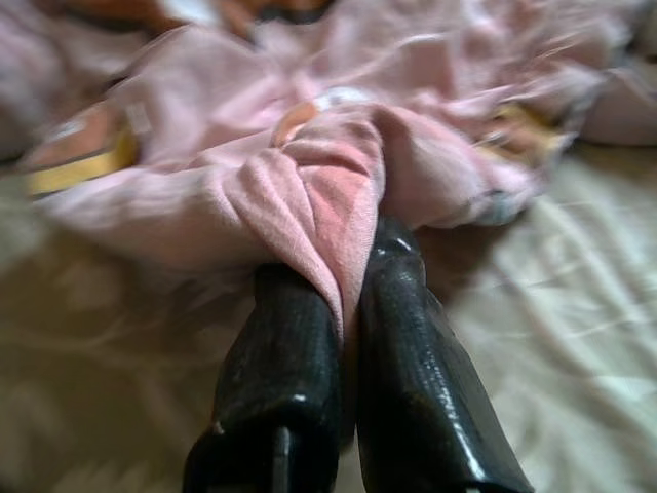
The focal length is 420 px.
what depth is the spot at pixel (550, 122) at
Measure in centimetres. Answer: 21.9
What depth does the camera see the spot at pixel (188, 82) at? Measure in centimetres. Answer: 20.6
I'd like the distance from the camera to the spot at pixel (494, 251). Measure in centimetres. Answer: 19.4
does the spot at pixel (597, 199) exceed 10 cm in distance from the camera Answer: yes
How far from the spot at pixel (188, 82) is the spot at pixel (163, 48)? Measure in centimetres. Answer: 1.9
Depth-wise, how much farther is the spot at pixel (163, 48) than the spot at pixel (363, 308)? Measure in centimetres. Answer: 13.8
